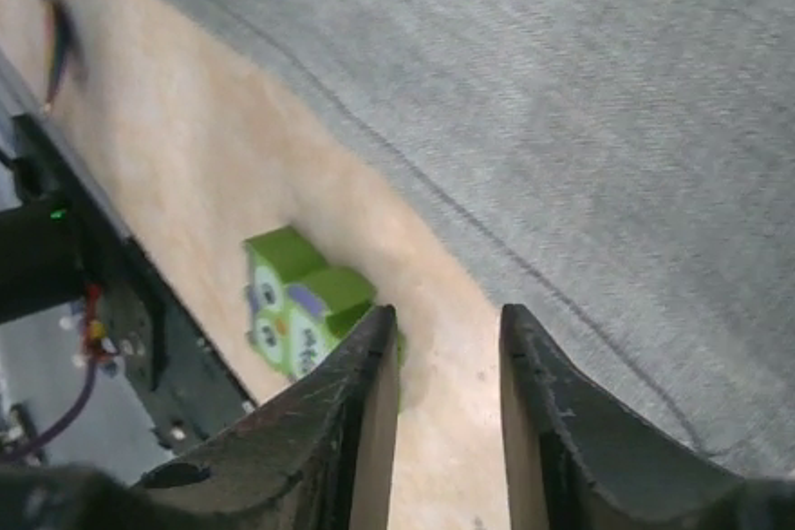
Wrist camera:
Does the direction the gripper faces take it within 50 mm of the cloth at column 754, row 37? No.
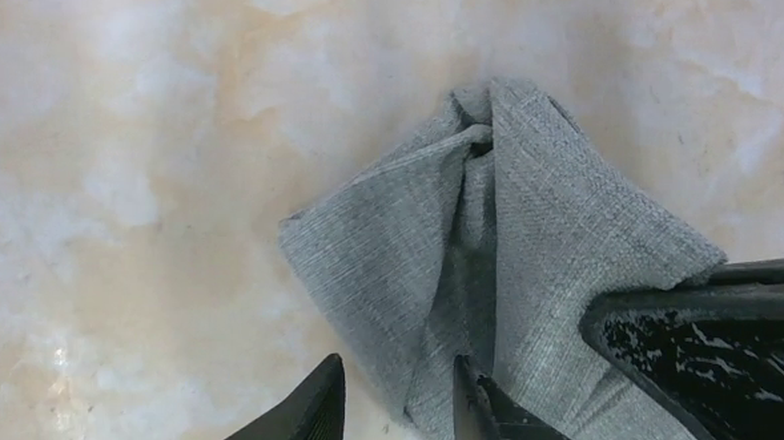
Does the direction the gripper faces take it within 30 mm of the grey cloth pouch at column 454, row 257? Yes.
